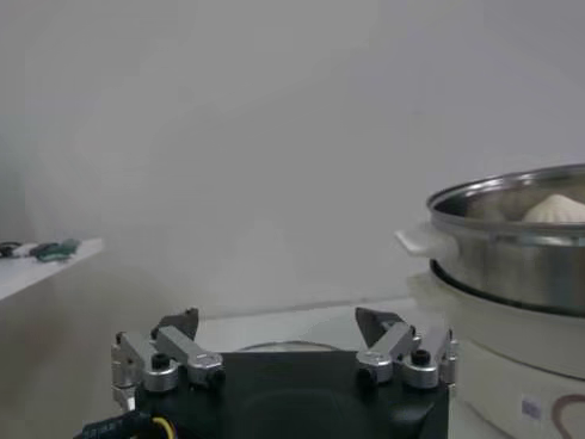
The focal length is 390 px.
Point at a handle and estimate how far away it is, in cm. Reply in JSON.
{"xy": [430, 245], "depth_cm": 37.8}
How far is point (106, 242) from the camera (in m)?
0.798
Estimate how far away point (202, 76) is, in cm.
69.3
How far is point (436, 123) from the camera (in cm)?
65.2
